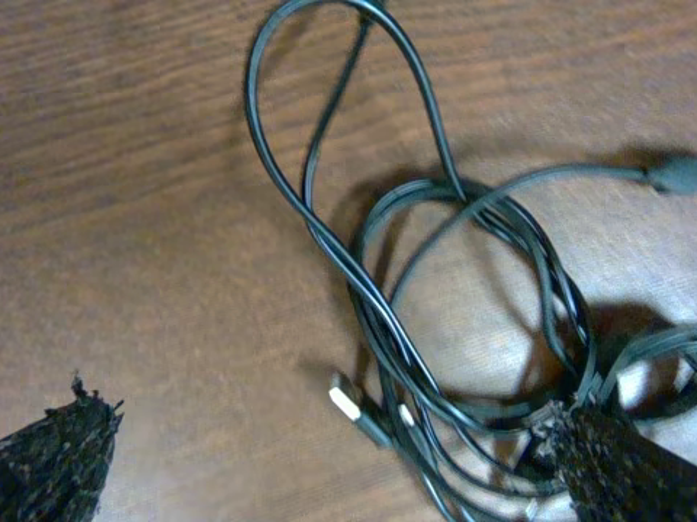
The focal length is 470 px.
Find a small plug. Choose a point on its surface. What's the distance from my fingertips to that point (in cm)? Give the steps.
Where the fingertips would meet: at (341, 428), depth ≈ 9.5 cm
Small plug: at (689, 174), depth ≈ 17.9 cm
Ahead = object depth − fingertip depth = 17.9 − 9.5 = 8.4 cm
Right of the fingertips ≈ 13.2 cm
Down from the fingertips ≈ -6.7 cm
Distance = √(ahead² + right² + down²) = √(8.4² + 13.2² + (-6.7)²) = 17.0 cm
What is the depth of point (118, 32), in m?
0.16
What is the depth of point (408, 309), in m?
0.18
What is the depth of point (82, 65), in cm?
15.7
